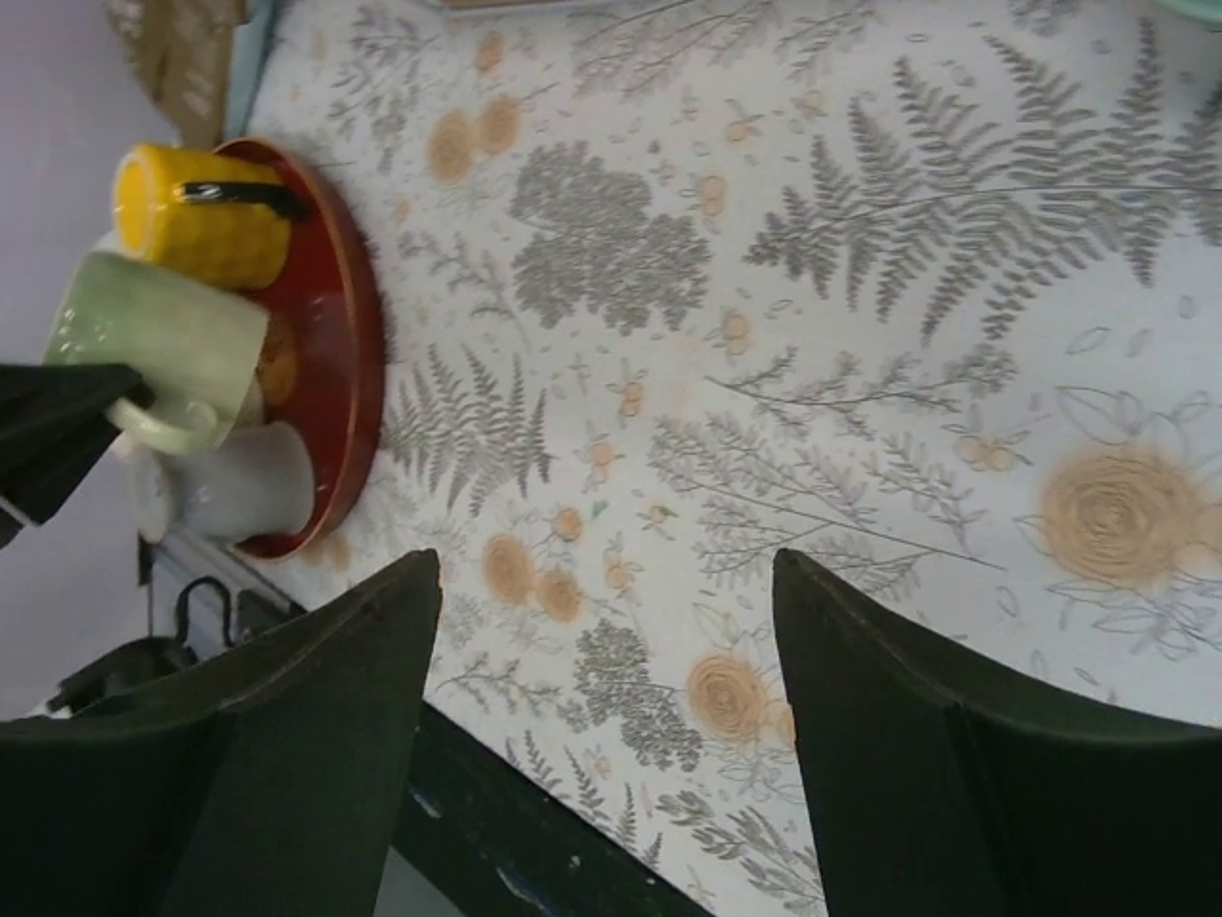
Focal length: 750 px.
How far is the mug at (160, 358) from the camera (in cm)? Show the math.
Physical size ~ 8.5 cm
Endpoints: (133, 435), (189, 280)
Size in the image = sqrt((189 - 133)**2 + (435 - 280)**2) = 165 px
Distance from the camera = focal length * physical size / size in the image = 750 * 8.5 / 165 = 38.6 cm
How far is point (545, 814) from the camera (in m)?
0.424
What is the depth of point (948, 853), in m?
0.070
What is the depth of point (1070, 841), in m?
0.056
